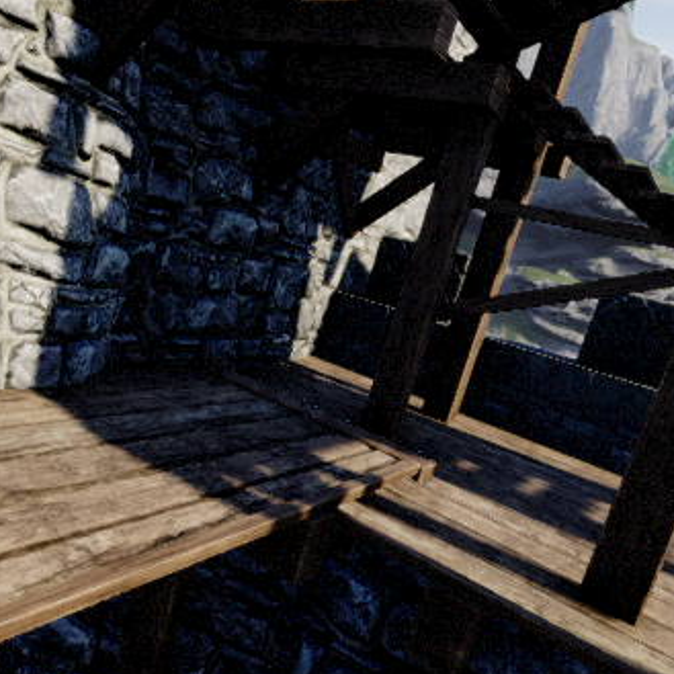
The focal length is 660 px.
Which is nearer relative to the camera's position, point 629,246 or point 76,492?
point 76,492

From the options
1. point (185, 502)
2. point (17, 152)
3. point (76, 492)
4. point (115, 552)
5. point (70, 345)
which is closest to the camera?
point (115, 552)

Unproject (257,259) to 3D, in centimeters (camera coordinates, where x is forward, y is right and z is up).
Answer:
(774, -100, 92)

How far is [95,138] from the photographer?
4.85m

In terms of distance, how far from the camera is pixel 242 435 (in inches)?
201

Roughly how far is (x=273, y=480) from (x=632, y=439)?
5.32m

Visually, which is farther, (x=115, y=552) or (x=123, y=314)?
(x=123, y=314)

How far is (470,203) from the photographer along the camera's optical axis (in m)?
6.38

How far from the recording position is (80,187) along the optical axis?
480 centimetres

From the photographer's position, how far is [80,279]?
16.5 ft

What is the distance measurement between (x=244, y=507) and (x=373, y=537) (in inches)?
34.3

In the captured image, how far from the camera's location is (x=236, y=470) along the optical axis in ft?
14.3

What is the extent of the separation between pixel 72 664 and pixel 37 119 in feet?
14.4

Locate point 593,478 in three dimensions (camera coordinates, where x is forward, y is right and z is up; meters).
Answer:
(7.60, 2.63, -1.52)

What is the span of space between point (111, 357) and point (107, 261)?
103 cm

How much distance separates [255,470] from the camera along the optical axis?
448cm

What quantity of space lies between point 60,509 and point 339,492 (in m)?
1.92

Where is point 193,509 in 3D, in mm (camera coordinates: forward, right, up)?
(3605, -829, -975)

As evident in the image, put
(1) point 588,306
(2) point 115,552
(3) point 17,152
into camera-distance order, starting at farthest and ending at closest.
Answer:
(1) point 588,306 > (3) point 17,152 > (2) point 115,552

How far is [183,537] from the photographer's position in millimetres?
3258

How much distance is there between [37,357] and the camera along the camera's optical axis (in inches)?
183

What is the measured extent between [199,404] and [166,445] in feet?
3.84

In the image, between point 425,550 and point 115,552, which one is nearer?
point 115,552
